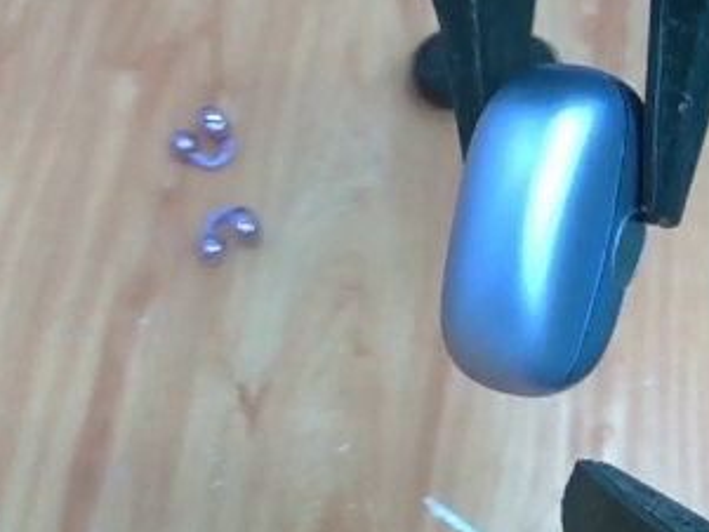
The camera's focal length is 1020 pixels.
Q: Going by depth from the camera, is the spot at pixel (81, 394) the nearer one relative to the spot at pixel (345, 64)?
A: yes
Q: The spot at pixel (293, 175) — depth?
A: I'd estimate 0.479 m.
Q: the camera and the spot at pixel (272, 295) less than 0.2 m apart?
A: no
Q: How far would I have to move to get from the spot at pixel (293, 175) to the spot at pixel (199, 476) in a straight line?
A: ~0.148 m
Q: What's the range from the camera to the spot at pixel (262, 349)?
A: Roughly 0.441 m.
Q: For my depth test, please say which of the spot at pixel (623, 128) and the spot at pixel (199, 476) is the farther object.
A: The spot at pixel (199, 476), by depth.
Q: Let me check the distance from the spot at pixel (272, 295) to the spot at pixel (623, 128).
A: approx 0.279 m
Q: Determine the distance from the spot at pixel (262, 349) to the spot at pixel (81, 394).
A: Approximately 0.081 m.
